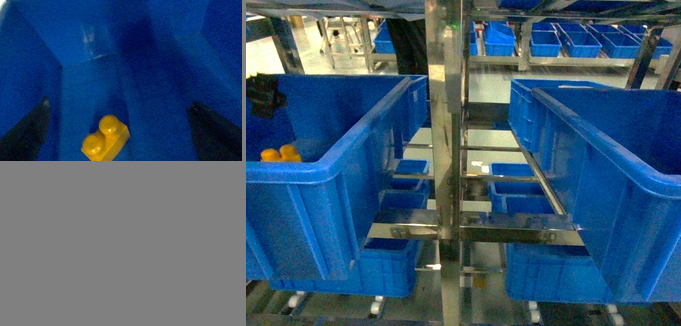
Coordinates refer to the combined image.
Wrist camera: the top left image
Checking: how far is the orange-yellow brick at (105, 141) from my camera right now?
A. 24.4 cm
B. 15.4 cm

A

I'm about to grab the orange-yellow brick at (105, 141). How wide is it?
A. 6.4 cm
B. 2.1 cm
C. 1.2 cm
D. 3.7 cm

A

